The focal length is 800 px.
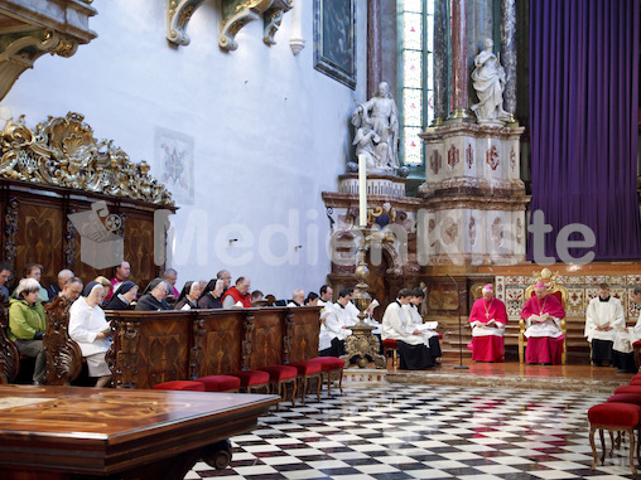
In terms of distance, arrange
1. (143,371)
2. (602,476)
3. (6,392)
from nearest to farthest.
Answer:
(6,392) → (602,476) → (143,371)

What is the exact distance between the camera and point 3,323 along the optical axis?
23.6 ft

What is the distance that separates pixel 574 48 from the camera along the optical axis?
56.0ft

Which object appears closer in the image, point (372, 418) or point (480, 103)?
point (372, 418)

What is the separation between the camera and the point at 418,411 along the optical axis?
9.06m

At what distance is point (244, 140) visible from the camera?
13.8 metres

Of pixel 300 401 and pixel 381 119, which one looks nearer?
pixel 300 401

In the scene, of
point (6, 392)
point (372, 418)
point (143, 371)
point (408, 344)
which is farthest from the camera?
point (408, 344)

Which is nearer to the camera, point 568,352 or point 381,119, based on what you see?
point 568,352

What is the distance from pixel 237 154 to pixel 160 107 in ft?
7.05

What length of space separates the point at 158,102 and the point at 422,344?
544 centimetres

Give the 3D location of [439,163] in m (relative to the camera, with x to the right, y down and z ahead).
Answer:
(2.63, -1.69, 17.52)

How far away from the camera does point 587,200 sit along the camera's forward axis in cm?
1660

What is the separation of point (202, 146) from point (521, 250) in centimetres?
782

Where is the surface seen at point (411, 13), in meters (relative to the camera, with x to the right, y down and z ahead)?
(2.22, -5.51, 19.32)

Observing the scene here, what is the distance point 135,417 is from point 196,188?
9919mm

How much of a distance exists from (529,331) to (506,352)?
157 cm

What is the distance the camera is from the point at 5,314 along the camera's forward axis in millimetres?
7192

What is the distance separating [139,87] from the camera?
11356 millimetres

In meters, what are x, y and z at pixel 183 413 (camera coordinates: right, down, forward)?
(-0.50, 0.63, 2.91)

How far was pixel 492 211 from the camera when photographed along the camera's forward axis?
17.2 metres

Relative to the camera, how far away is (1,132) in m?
8.76

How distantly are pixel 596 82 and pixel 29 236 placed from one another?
40.8 ft
